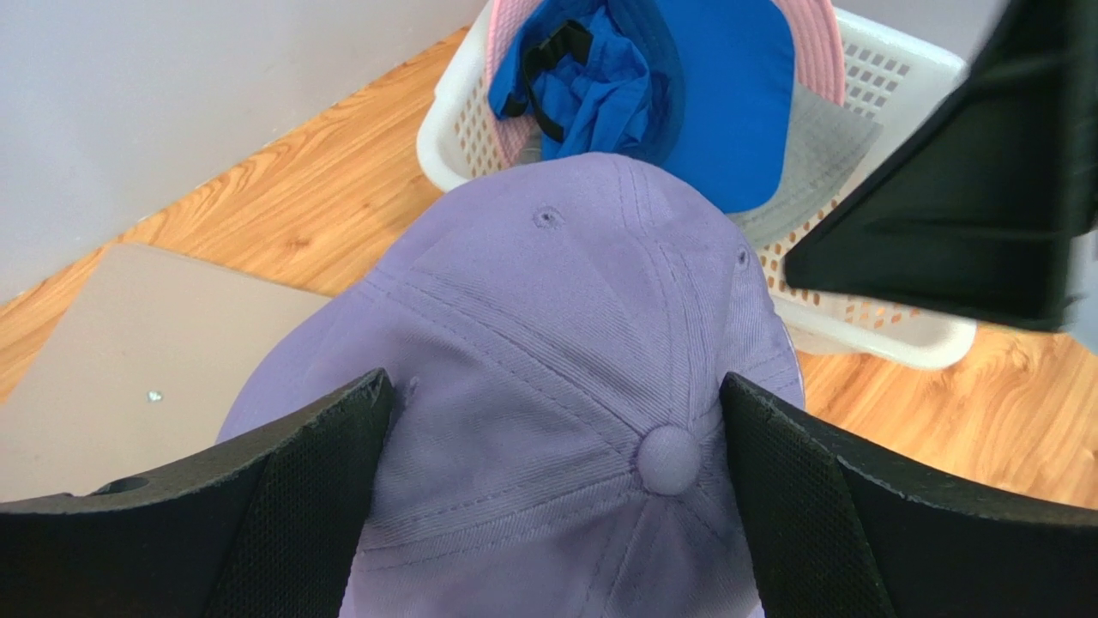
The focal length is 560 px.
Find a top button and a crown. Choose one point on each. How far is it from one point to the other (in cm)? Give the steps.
Top button: pixel (668, 459), depth ≈ 12.7 cm
Crown: pixel (555, 322), depth ≈ 13.4 cm
Offset in the image plane ≈ 4.0 cm
Depth offset = 13.4 − 12.7 = 0.7 cm
Distance = √(offset in the image plane² + depth offset²) = √(4.0² + 0.7²) = 4.1 cm
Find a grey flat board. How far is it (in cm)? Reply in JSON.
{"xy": [129, 360], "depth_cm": 36.0}
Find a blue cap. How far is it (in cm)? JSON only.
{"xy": [670, 78], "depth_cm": 40.8}
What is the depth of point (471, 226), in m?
0.15
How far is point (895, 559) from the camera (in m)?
0.07
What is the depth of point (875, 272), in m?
0.17
